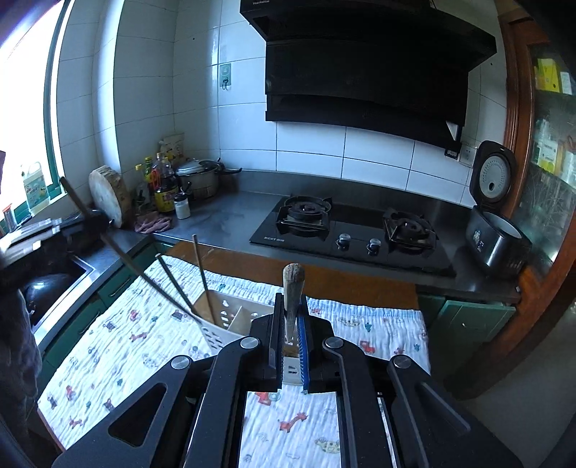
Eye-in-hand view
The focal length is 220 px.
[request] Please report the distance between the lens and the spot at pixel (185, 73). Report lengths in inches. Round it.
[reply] About 35 inches.
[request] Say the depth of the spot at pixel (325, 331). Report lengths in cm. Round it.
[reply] About 9 centimetres.
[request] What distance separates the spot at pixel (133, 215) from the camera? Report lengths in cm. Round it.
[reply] About 83 centimetres.
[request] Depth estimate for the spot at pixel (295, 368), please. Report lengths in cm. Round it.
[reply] About 27 centimetres.
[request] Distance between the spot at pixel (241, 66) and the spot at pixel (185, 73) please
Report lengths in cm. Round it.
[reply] About 37 centimetres.
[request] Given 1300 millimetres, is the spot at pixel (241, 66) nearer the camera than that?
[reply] Yes.
